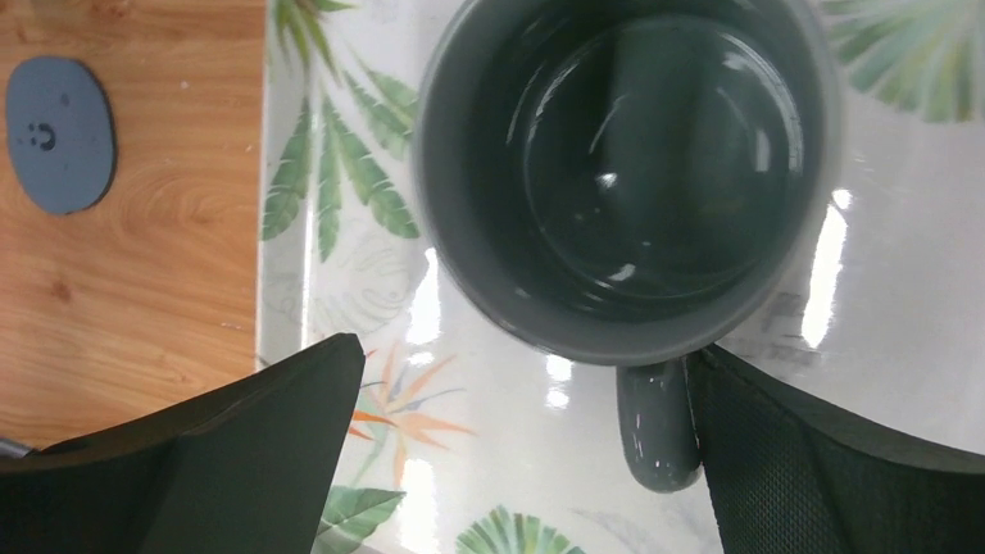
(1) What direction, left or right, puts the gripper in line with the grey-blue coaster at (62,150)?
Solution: left
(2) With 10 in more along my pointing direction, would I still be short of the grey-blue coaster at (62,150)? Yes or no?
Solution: no
